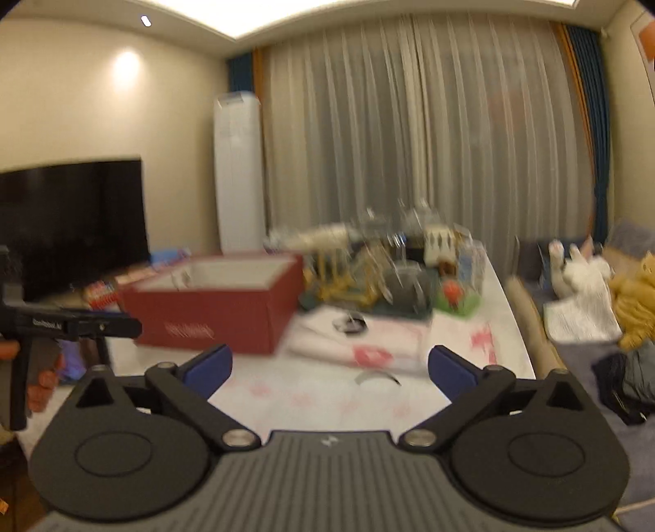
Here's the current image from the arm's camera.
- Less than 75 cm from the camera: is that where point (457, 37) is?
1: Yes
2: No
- 2
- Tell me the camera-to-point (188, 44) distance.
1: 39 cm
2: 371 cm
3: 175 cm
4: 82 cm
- 3
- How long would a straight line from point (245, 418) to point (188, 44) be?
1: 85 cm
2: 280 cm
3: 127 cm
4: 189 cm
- 2
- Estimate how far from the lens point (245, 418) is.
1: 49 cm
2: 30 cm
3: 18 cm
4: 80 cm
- 2
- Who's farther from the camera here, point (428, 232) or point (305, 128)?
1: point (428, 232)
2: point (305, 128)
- 2
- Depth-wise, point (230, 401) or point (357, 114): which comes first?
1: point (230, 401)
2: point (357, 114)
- 1
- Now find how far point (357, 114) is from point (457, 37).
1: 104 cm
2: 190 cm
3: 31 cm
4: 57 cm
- 1
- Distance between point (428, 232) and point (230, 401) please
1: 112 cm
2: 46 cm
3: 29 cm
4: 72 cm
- 4
